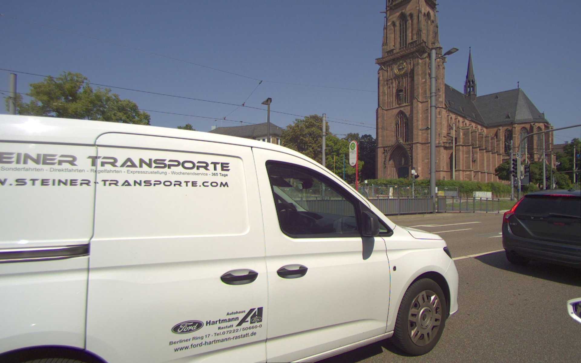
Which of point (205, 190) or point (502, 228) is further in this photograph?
point (502, 228)

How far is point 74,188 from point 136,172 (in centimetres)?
29

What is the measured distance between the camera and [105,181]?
1.49 metres

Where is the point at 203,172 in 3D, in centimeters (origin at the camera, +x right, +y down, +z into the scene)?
(-53, -6, 178)

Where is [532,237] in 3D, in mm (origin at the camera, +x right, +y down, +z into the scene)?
(4066, 877, 5046)

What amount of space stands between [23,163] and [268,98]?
4.63ft

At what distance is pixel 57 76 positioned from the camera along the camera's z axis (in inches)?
59.1

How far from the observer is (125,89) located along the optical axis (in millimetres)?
1646

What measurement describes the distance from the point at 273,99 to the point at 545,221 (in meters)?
5.39

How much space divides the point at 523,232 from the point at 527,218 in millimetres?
342

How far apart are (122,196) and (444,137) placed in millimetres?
81800

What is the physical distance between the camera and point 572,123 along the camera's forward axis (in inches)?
736

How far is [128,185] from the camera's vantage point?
1.57 m

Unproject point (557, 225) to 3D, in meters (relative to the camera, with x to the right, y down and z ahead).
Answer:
(4.35, 0.67, 4.91)

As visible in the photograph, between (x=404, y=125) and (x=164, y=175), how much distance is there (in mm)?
75281

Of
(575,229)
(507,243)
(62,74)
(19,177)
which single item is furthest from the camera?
(507,243)

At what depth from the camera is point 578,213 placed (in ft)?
15.3

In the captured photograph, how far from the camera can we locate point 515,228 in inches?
210

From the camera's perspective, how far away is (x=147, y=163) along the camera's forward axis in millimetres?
1672

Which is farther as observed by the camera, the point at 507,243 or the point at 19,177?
the point at 507,243

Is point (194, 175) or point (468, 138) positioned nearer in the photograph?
point (194, 175)

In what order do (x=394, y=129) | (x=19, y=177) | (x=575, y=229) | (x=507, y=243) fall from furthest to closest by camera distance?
(x=394, y=129)
(x=507, y=243)
(x=575, y=229)
(x=19, y=177)

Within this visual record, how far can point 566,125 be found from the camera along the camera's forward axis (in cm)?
1914
